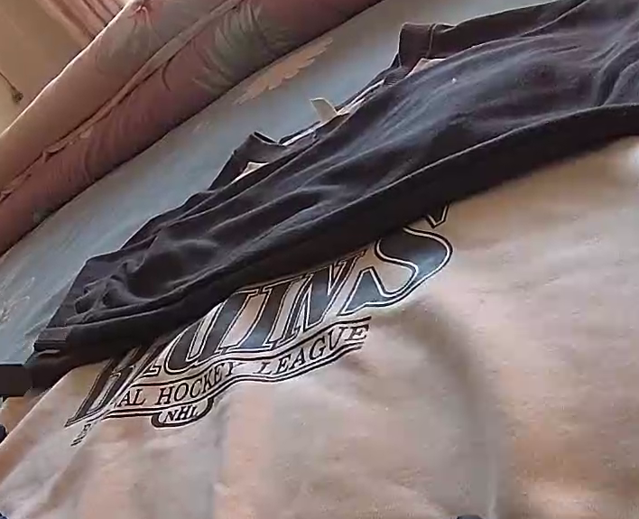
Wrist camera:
Need the closer of the point at (225, 301) and the point at (388, 367) to the camera.
point at (388, 367)
I need the actual distance from the point at (388, 367) to the point at (225, 301), not the on-screen one. (Unit: mm)
126
How much distance separates the camera from the point at (307, 147)? (Unit: mm)
424
Out of the point at (86, 162) and the point at (236, 378), which one is the farther away?
point at (86, 162)
Report the depth value at the point at (231, 458). (Unit: mm)
206
What is the distance between the camera and the point at (273, 68)? (Unit: mm)
892
How far from the point at (307, 147) is the point at (231, 458)? (Unit: mm)
257
